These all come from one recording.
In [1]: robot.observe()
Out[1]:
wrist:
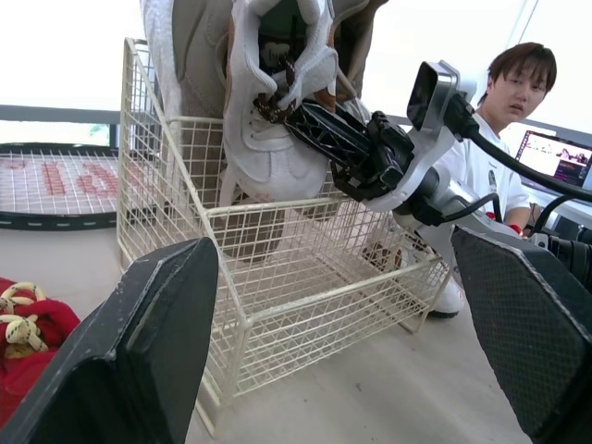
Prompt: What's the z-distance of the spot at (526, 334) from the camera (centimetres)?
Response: Close to 7.0 cm.

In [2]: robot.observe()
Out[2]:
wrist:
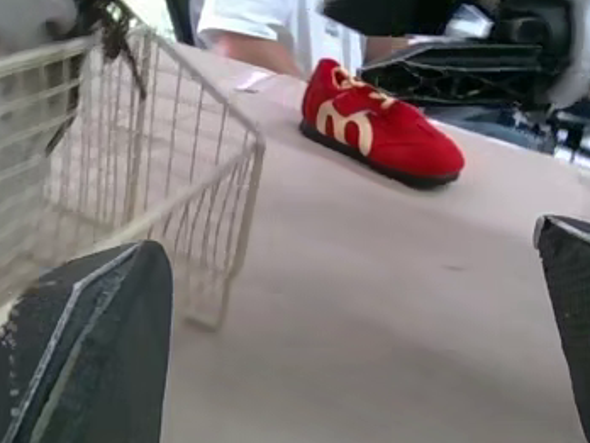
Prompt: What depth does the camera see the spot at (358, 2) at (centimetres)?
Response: I'd say 33.6 cm.

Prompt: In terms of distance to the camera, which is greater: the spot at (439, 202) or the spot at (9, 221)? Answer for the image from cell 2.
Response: The spot at (439, 202).

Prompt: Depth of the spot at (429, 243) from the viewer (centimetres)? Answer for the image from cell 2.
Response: Close to 48.2 cm.

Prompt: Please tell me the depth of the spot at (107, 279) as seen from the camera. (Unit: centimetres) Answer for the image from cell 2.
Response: I'd estimate 7.9 cm.

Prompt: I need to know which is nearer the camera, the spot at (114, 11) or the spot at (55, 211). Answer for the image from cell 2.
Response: The spot at (114, 11), it seems.

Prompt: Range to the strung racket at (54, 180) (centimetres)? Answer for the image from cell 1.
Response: It's roughly 50.6 cm from the lens.

